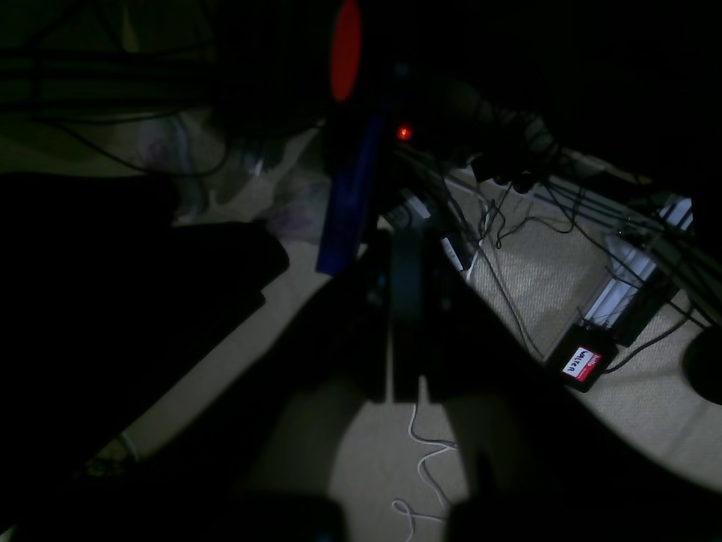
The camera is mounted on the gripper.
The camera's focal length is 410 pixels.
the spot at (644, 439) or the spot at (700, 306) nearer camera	The spot at (700, 306)
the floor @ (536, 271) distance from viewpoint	881 millimetres
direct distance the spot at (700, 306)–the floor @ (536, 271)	366 millimetres
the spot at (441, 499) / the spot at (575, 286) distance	814 millimetres
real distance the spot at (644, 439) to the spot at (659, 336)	300 millimetres
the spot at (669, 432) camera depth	958 millimetres
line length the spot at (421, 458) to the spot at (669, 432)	672 millimetres
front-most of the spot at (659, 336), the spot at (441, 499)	The spot at (659, 336)
